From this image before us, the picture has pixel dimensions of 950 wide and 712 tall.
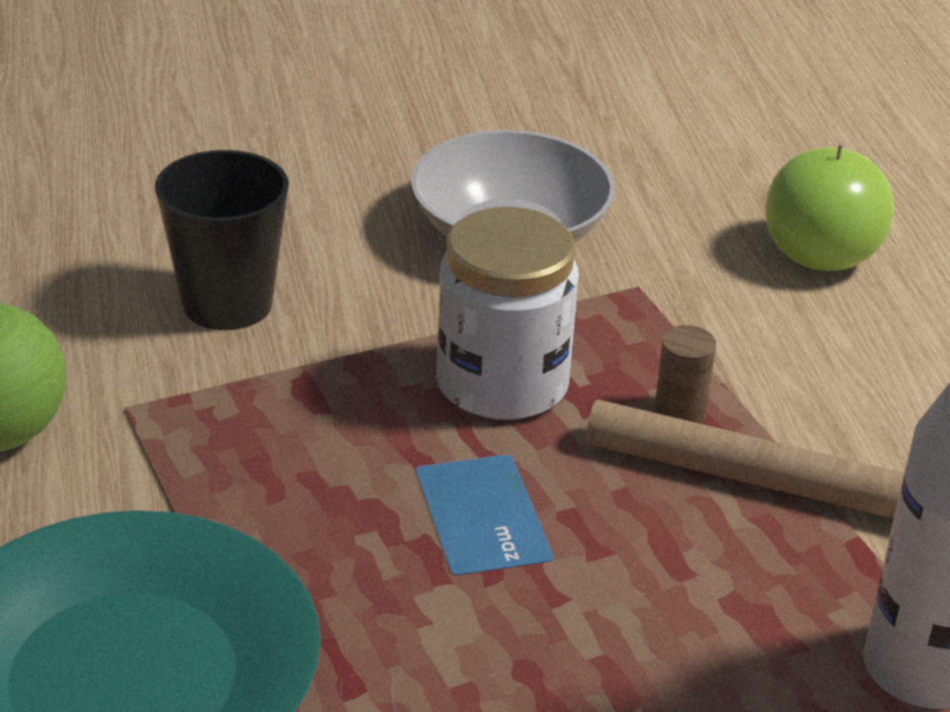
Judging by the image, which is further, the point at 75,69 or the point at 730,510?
the point at 75,69

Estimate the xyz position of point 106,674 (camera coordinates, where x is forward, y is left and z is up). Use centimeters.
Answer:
(89.9, 17.3, -15.0)

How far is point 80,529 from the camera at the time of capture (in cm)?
95.4

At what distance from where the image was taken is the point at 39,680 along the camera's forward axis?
0.894 meters

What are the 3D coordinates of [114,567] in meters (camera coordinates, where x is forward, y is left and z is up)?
(0.949, 0.179, -0.105)

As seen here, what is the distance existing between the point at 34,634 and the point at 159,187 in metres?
0.292

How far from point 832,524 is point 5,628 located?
16.81 inches

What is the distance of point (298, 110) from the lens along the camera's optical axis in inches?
52.71

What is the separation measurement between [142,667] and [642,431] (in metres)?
0.298

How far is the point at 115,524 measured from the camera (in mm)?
958

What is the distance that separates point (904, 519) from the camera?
0.865m

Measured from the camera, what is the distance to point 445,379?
3.504ft

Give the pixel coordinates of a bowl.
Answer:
(513, 179)

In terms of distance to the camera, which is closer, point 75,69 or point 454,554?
point 454,554

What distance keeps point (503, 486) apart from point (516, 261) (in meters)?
0.120

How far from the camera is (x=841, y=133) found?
52.85 inches

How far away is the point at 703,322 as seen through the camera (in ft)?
3.789

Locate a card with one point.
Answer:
(483, 514)
